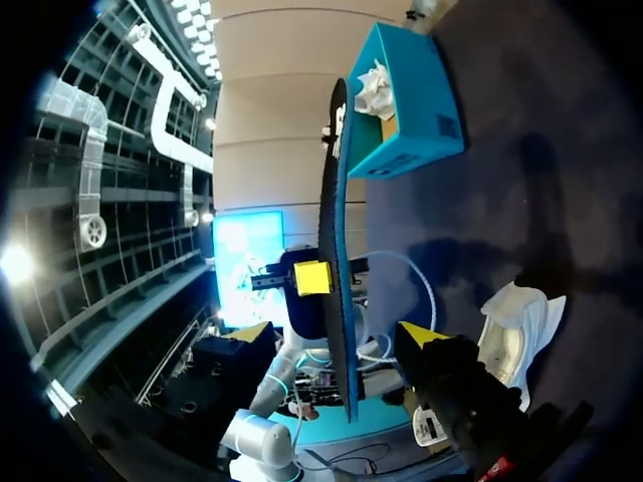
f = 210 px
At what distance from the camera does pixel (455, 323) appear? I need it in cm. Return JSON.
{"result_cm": 36}
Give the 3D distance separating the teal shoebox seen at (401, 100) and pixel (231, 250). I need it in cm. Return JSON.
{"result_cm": 177}
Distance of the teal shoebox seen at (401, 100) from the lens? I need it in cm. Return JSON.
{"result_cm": 26}
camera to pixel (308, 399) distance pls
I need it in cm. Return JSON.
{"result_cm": 113}
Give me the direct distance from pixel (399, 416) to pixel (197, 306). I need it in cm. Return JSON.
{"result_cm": 577}
